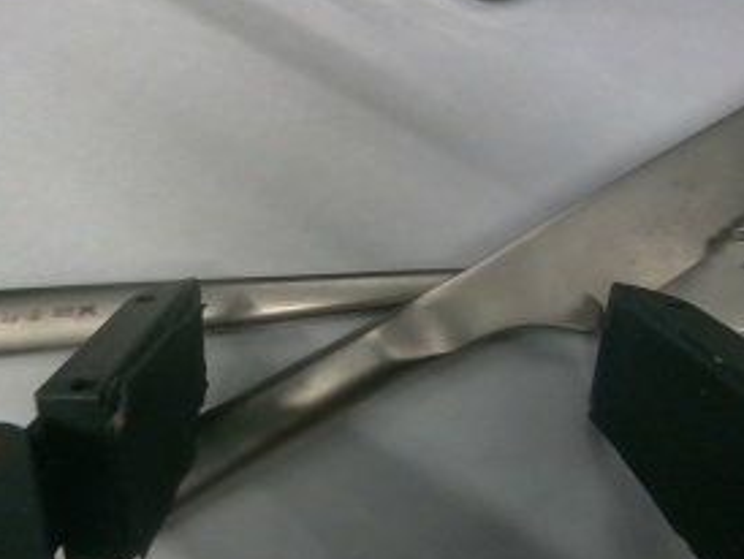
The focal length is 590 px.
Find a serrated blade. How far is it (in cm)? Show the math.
Position in the image: (631, 237)
Edges: (643, 166), (699, 259)
Size in pixels = sqrt((699 - 643)^2 + (259 - 166)^2) = 109 px
Real size ≈ 1.9 cm
Distance = focal length * real size / size in pixels = 590 * 1.9 / 109 = 10.3 cm
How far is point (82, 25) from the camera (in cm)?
13.2
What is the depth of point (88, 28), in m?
0.132
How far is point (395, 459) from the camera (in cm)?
10.4
